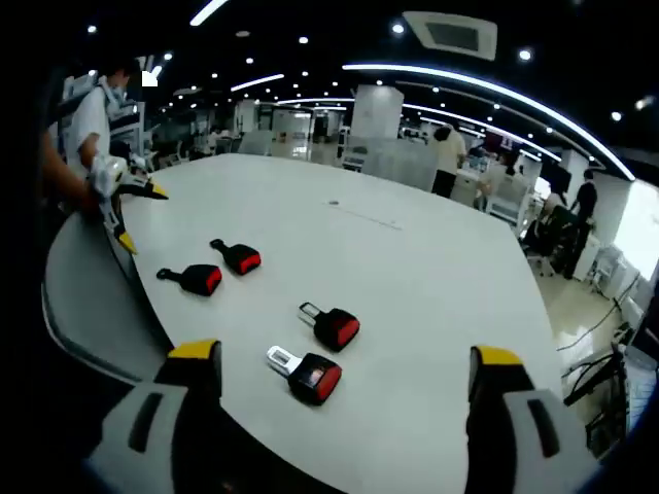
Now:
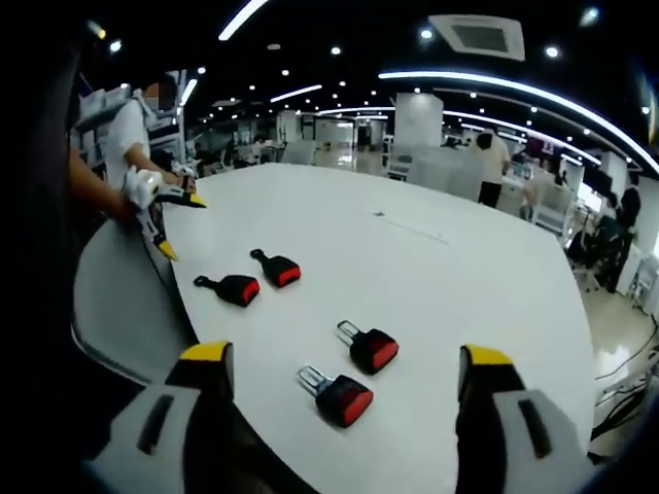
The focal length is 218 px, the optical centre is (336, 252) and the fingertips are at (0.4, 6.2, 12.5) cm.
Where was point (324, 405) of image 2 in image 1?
[296, 385]
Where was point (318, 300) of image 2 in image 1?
[279, 284]
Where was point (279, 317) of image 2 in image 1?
[243, 304]
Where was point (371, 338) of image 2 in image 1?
[333, 317]
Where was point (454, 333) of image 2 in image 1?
[413, 314]
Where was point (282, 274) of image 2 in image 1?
[243, 262]
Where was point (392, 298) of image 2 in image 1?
[351, 280]
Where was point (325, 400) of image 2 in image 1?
[297, 380]
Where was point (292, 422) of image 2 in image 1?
[266, 404]
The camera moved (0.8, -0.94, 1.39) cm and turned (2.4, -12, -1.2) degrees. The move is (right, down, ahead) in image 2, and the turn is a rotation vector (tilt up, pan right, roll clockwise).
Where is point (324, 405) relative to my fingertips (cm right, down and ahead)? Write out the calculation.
Match in image 1: (296, 385)
Lens distortion: too large to triangulate
Estimated depth ≈ 18.7 cm
Right of the camera ≈ -1.3 cm
Down from the camera ≈ 16.0 cm
Offset = (right, down, depth) − fingertips = (-1.3, 16.0, 18.7) − (0.4, 6.2, 12.5) = (-1.7, 9.8, 6.2) cm
If I closed now, would that point be between the fingertips? no
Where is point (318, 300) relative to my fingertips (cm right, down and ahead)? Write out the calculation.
Match in image 1: (279, 284)
Lens distortion: small
Without the rotation = (279, 284) rotated by (-2.4, 12, 1.2) degrees = (325, 292)
Shift in y = 292 − 300 = -8 px, too small to triangulate
Estimated depth ≈ 35.4 cm
Right of the camera = (x − centre x) × depth / focal length = (318 − 336) × 35.4 / 218 = -2.9 cm
Down from the camera = (y − centre y) × depth / focal length = (300 − 252) × 35.4 / 218 = 7.8 cm
Offset = (right, down, depth) − fingertips = (-2.9, 7.8, 35.4) − (0.4, 6.2, 12.5) = (-3.3, 1.6, 22.9) cm
If I closed now, would that point be between the fingertips? no
